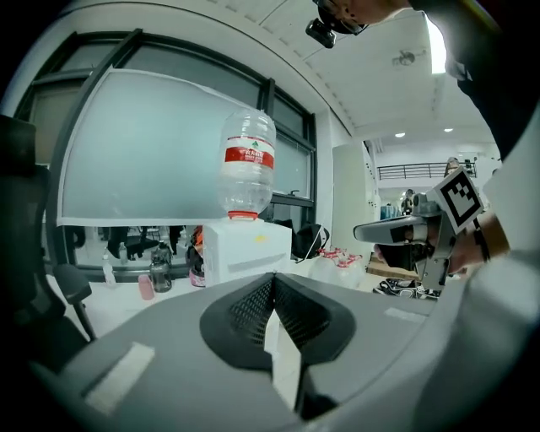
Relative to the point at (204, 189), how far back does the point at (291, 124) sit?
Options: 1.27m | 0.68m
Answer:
0.68m
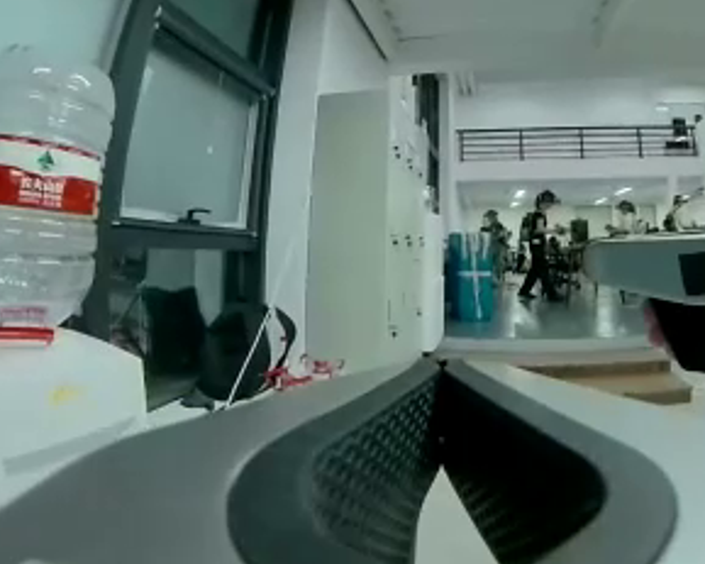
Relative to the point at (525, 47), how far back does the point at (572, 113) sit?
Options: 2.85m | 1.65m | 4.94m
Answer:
2.85m
